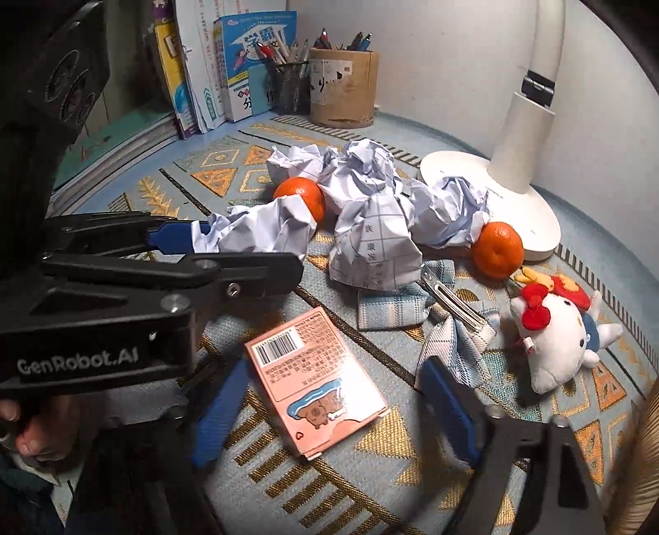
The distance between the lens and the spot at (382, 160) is 150 millimeters.
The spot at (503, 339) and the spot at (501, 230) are 68 millimeters apart.
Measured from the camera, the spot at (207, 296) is 71 millimeters away.
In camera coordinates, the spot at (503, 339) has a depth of 128 millimeters.
